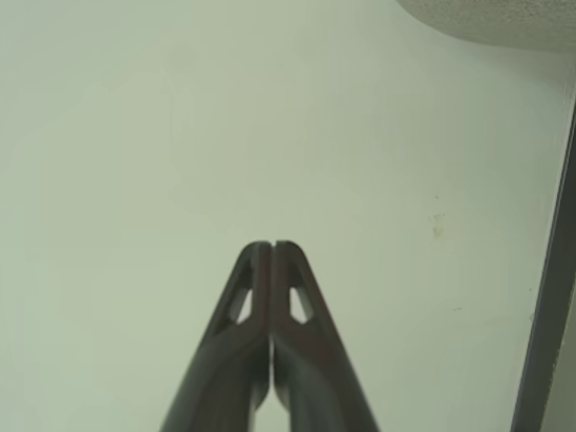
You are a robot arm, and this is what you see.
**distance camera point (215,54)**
52.8 cm

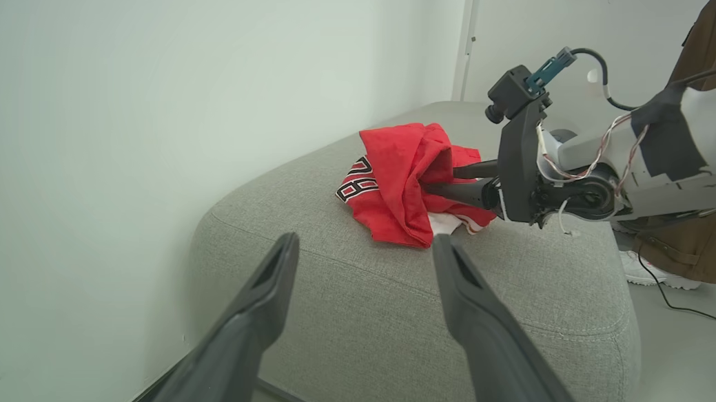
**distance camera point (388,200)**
35.7 cm

